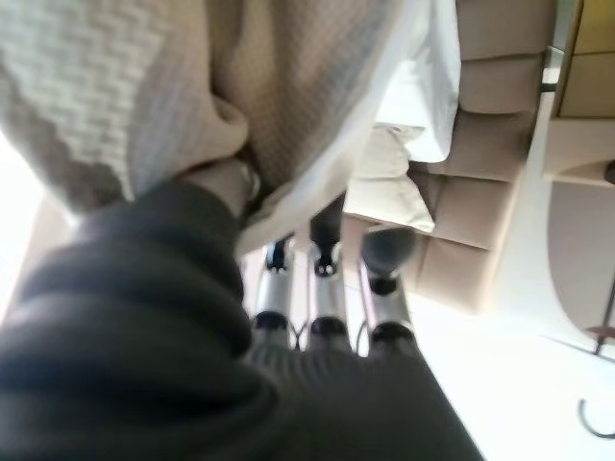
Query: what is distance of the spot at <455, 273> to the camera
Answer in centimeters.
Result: 88.9
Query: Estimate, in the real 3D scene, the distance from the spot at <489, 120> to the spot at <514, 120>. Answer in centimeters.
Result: 5.6
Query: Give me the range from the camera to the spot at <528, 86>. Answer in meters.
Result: 0.718
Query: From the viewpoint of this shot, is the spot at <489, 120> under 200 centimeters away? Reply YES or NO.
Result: YES.
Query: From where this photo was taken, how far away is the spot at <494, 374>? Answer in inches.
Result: 34.2
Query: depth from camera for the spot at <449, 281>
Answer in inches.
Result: 35.3
